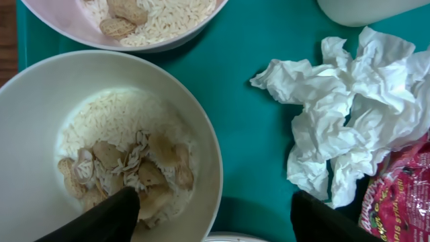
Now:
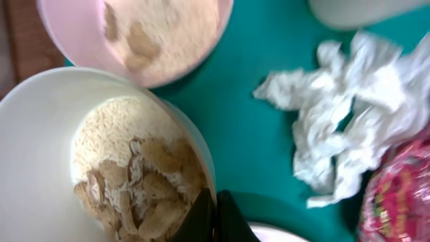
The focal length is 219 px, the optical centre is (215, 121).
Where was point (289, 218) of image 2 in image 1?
[277, 229]
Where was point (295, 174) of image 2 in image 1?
[289, 178]
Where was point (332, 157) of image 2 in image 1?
[328, 161]
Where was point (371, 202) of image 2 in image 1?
[369, 210]
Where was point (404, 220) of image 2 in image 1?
[400, 232]
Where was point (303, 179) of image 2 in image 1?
[297, 184]
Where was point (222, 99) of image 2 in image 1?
[212, 85]
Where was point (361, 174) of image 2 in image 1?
[356, 181]
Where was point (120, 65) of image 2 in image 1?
[93, 29]
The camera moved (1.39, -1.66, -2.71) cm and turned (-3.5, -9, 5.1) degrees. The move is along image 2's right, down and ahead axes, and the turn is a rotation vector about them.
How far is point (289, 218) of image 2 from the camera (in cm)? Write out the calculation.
In image 1: (277, 229)
Lens distortion: small
Without the rotation = (277, 229) rotated by (3.5, 9, -5.1) degrees = (323, 211)
Disparity in x = 323 - 289 = 34 px
Pixels from centre = 323 - 215 = 108 px
Depth = (focal length · move right - pixels from centre · move ahead) / disparity = (219 · 1.39 - 108 · (-2.71)) / 34 = (304.41 - (-292.68)) / 34 = 597.09 / 34 = 17.6 cm
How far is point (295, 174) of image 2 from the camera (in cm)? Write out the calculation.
In image 1: (289, 178)
Lens distortion: small
Without the rotation = (289, 178) rotated by (3.5, 9, -5.1) degrees = (333, 159)
Disparity in x = 333 - 295 = 38 px
Pixels from centre = 333 - 215 = 118 px
Depth = (focal length · move right - pixels from centre · move ahead) / disparity = (219 · 1.39 - 118 · (-2.71)) / 38 = (304.41 - (-319.78)) / 38 = 624.19 / 38 = 16.4 cm
